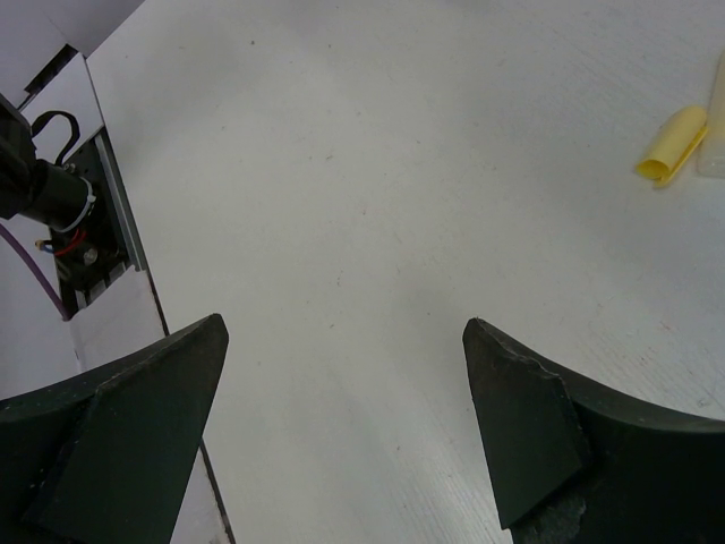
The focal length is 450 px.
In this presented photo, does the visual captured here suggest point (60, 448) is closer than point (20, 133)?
Yes

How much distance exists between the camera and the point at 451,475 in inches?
10.10

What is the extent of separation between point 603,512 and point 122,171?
55.2 cm

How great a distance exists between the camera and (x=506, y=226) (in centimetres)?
28.9

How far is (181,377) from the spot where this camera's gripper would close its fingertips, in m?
0.055

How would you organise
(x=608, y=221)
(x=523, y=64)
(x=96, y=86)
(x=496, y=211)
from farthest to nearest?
1. (x=96, y=86)
2. (x=523, y=64)
3. (x=496, y=211)
4. (x=608, y=221)

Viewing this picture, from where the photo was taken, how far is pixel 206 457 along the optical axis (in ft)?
1.086

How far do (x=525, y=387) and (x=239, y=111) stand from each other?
427mm

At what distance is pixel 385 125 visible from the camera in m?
0.358

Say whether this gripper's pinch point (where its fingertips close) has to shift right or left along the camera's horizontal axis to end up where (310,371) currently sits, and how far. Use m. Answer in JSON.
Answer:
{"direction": "left", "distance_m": 0.031}

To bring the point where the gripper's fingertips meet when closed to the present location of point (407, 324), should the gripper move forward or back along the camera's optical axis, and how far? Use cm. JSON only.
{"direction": "forward", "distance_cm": 14.8}

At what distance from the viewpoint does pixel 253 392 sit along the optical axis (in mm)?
331

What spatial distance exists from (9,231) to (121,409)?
25.14 inches

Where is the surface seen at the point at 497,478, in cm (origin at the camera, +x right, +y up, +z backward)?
(3.5, -5.2, -11.5)

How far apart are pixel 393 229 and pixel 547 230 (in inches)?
4.13

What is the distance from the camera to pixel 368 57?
39.0cm

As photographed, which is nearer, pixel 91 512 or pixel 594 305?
pixel 91 512

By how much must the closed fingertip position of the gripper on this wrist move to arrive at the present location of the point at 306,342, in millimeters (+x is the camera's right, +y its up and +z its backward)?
(-35, -30, -176)

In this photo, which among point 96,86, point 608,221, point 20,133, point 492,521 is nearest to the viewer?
point 492,521

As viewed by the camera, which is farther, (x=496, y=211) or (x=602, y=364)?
(x=496, y=211)

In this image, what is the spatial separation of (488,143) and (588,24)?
0.357 ft

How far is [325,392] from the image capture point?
0.307m

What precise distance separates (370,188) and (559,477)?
0.287 meters

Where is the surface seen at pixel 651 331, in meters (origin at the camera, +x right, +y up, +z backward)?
(0.156, -0.028, -0.237)

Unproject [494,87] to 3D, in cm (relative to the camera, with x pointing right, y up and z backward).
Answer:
(9.7, 14.1, -32.6)

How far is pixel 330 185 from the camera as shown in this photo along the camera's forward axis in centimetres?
36.3

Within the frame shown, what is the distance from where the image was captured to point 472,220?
30.1 centimetres
